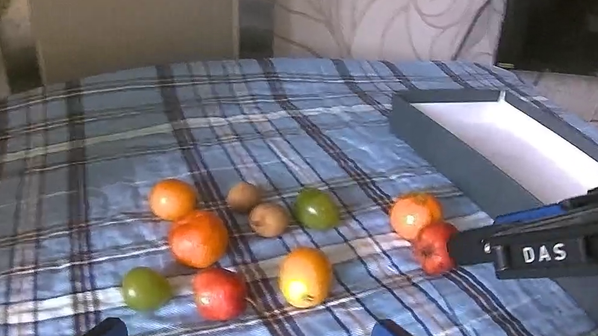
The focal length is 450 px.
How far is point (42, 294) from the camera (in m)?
0.269
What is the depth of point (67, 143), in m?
0.431
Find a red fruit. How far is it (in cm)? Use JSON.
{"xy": [219, 289], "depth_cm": 24.5}
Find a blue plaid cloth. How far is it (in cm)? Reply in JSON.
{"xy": [18, 219], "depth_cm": 33.2}
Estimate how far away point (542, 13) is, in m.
0.689
